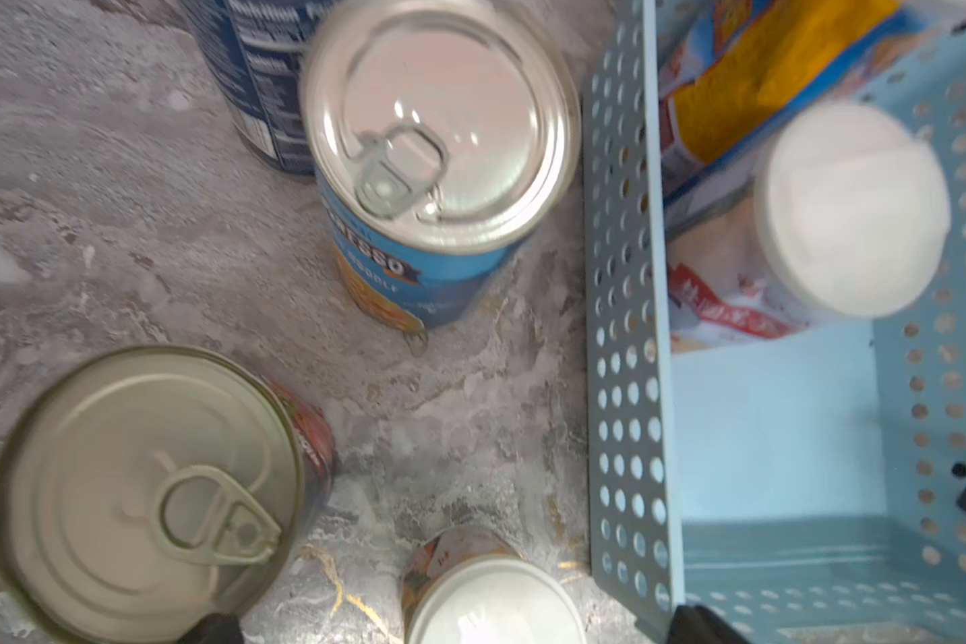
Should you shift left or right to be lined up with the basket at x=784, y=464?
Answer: Right.
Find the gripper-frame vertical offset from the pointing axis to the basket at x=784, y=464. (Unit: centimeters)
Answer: Down: 7.7 centimeters.
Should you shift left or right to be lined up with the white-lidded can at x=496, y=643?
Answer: Right.
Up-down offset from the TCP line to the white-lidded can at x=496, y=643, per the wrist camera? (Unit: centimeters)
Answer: Down: 6.0 centimeters.
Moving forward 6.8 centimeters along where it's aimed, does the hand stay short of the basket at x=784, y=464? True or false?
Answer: True.
